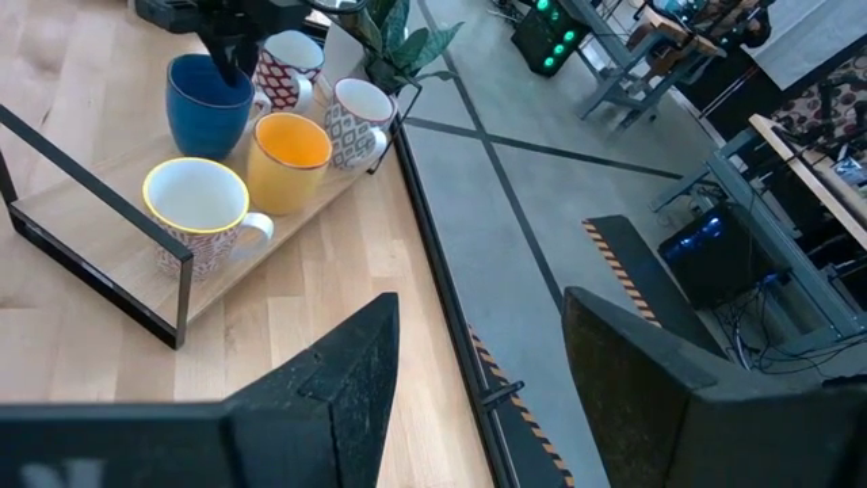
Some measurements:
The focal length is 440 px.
If the grey-patterned mug @ (x=362, y=109) tows the blue mug @ (x=209, y=106) behind it, which way is the pair heading in the image, left or right? Right
If you tore the picture into two strips with a vertical tear separating the grey-patterned mug @ (x=362, y=109) from the blue mug @ (x=209, y=106), which strip would the blue mug @ (x=209, y=106) be on, the left or right strip? Left
Which half of the photo, left or right, would you crop off to get rid of the red-and-white patterned mug @ (x=290, y=56)? Left
